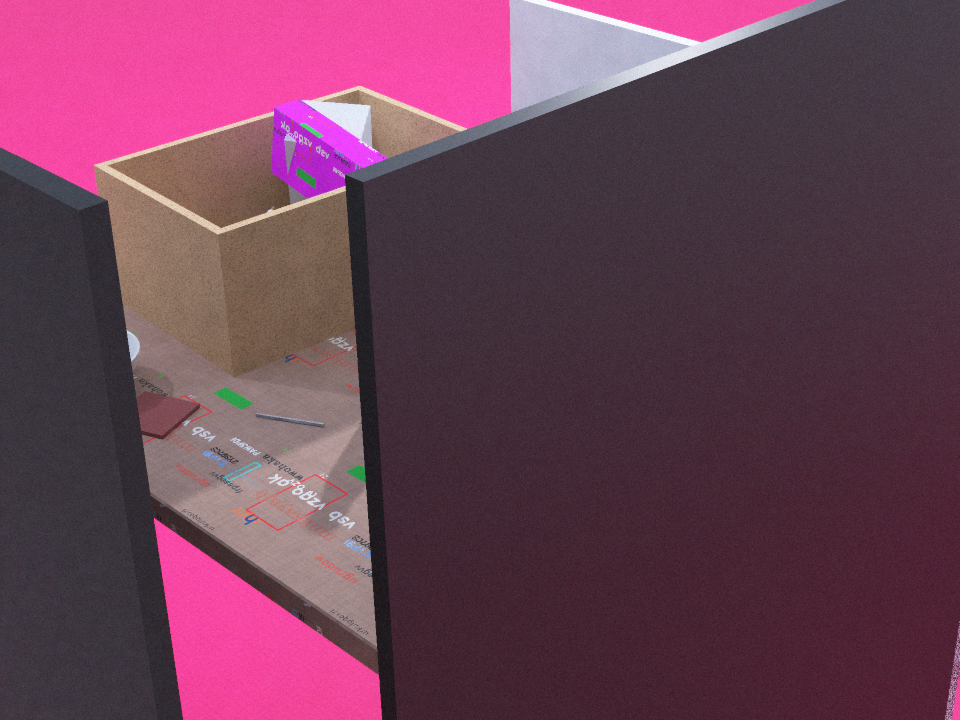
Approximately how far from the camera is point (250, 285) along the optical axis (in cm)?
174.3

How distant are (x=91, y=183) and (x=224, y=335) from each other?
2768 millimetres

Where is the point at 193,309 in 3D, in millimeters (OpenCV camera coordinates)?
(-314, -55, 1793)

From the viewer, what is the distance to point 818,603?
6.032 ft

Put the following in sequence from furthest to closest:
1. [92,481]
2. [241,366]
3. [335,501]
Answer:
[241,366] → [335,501] → [92,481]

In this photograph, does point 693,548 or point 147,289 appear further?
point 147,289

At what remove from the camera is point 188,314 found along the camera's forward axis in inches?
71.11

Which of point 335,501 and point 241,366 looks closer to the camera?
point 335,501

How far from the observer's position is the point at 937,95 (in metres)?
1.640

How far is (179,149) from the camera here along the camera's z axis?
1920 mm

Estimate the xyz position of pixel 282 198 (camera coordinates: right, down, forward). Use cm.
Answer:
(-24.7, -20.2, 204.6)

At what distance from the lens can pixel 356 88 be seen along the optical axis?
206.9cm

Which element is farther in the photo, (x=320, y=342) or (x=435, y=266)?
(x=320, y=342)

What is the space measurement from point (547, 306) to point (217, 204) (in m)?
0.778

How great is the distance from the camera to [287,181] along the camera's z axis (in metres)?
1.945

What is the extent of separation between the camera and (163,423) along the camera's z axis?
1.682m

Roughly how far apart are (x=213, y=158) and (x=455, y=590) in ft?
2.610

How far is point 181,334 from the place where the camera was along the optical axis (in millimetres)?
1837

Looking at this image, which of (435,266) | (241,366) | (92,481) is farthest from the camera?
(241,366)

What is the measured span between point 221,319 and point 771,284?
58.9cm

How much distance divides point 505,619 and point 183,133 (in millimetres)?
3490

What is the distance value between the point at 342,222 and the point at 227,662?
107.7cm

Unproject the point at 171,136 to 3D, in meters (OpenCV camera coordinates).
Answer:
(-0.880, -0.638, 4.669)
